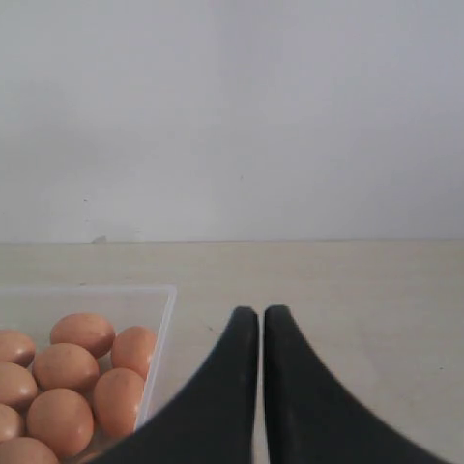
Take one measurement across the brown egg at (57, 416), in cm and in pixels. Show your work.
True span ≈ 5.0 cm
Edge pixels: (34, 399), (89, 441)
Span in the image = √((89 − 34)² + (441 − 399)²) = 69 px
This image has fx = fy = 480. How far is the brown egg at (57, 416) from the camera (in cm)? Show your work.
Distance = focal length × true span / span in the image = 480 × 5.0 / 69 = 34.8 cm
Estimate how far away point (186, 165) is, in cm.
64.7
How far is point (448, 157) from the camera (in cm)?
65.6
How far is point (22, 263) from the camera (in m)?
0.620
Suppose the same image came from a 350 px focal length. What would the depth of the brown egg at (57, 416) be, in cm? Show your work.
Distance = focal length × true span / span in the image = 350 × 5.0 / 69 = 25.4 cm
